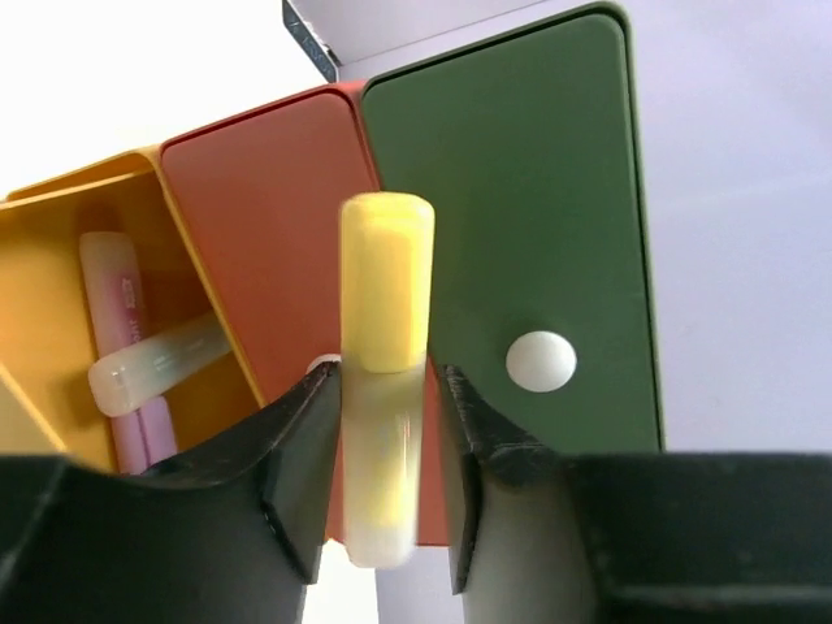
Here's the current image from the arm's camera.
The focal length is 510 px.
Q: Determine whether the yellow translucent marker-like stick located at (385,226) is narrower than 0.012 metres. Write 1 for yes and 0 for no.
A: 0
